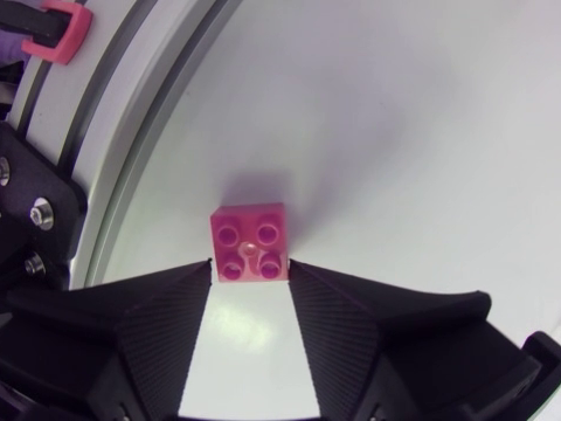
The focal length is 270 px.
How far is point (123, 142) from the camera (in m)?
0.096
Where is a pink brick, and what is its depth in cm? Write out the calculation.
Pixel: (249, 232)
Endpoints: (214, 245), (285, 241)
Span in pixels = √((285 - 214)² + (245 - 241)²) = 71 px
True span ≈ 3.5 cm
Depth = focal length × true span / span in pixels = 270 × 3.5 / 71 = 13.3 cm
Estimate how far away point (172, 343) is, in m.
0.081
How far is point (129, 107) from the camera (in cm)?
8.7
